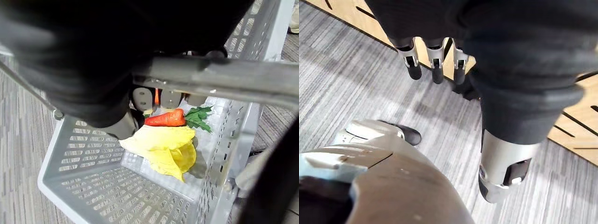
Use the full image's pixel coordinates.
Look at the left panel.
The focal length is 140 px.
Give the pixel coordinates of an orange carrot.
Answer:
[164,118]

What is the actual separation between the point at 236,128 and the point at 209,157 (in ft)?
0.58

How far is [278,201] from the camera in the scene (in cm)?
14.6

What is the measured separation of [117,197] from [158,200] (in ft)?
0.28

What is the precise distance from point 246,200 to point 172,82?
179mm

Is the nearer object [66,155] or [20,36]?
[20,36]

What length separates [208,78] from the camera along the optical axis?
0.06 meters

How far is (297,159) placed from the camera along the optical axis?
14.2cm

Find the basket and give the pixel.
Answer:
[93, 186]

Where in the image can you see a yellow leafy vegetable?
[163,147]

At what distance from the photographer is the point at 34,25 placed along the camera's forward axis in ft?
0.13

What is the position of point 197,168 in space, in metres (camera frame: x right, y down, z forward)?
(0.124, 0.120, 0.334)

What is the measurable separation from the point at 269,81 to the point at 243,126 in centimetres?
11.4

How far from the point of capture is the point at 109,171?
0.35m

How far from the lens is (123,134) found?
0.338 feet

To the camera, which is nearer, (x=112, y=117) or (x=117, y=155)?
(x=112, y=117)

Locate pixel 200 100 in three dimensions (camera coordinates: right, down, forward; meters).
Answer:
(0.038, -0.012, 0.098)

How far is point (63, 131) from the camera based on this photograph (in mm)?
257

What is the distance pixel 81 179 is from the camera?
0.937 feet
